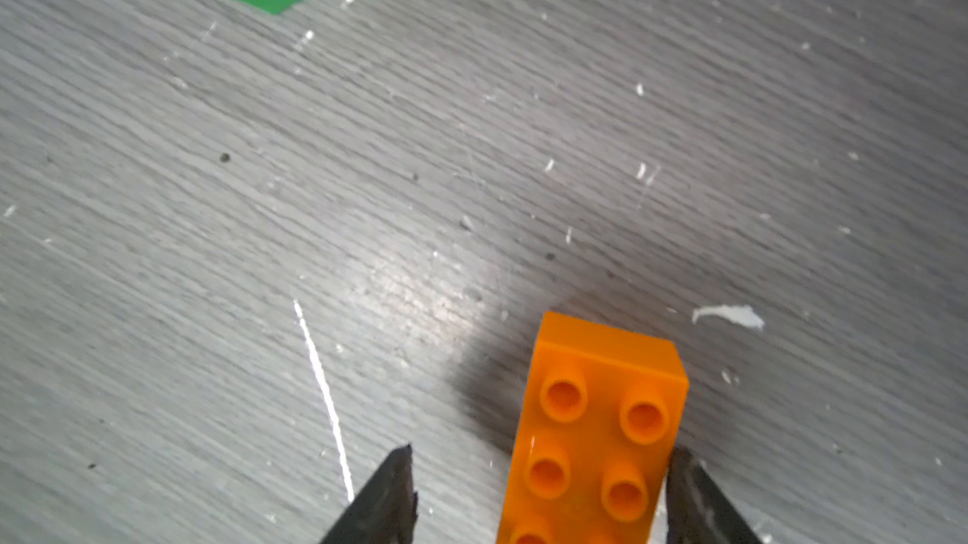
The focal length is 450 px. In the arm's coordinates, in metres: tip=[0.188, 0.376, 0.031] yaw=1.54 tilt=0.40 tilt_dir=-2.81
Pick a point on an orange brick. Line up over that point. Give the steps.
Orange brick: pixel (596, 469)
Where the gripper would land: (550, 470)
Gap right in the picture: about 0.010 m
Gap up in the picture: about 0.008 m
Picture right, in the arm's axes = (cos(yaw), sin(yaw)) = (cos(1.54), sin(1.54)) = (0.031, 1.000)
Picture up, in the arm's axes = (-sin(yaw), cos(yaw)) = (-1.000, 0.031)
Move = gap right * picture right + gap up * picture up = 0.010 * (0.031, 1.000) + 0.008 * (-1.000, 0.031) = (-0.008, 0.010) m
New position = tip + move = (0.188, 0.376) + (-0.008, 0.010) = (0.180, 0.386) m
Length of the move = sqrt((-0.008)^2 + 0.010^2) = 0.013 m
Lined up to begin with (within 0.02 m)? 0.013 < 0.02, so yes
